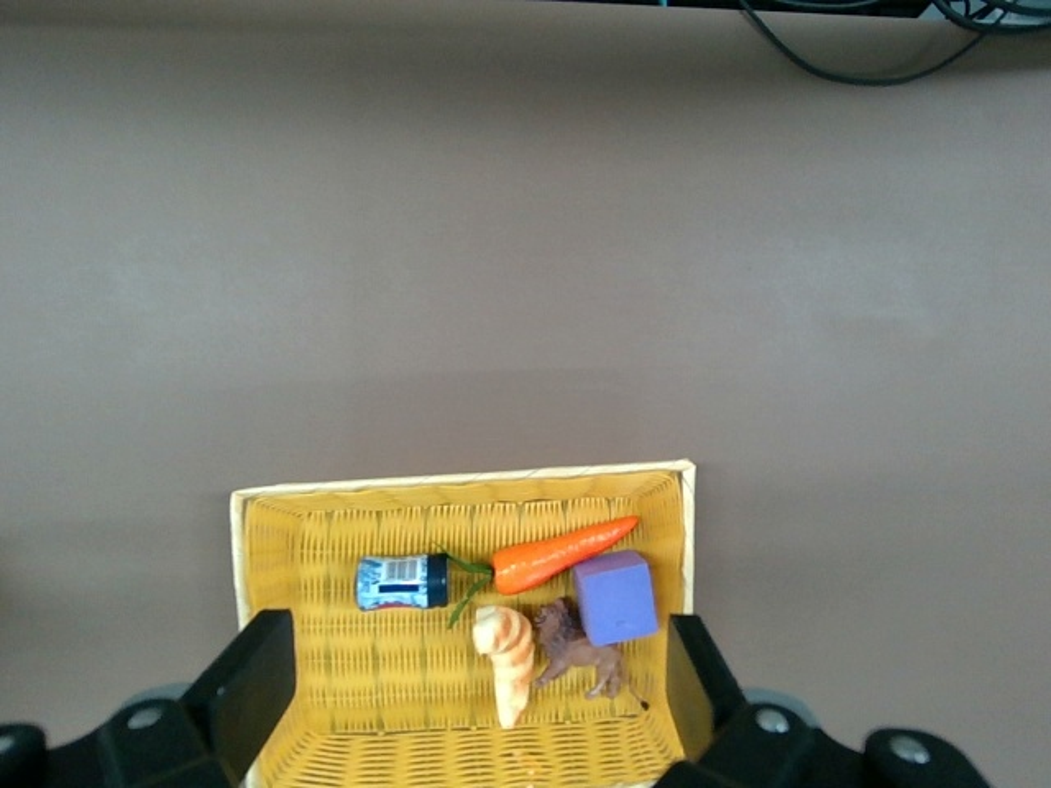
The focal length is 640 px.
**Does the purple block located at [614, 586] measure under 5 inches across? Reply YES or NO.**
YES.

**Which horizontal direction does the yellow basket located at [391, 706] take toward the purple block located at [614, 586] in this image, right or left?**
Right.

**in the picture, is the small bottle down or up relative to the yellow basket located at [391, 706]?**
Up.

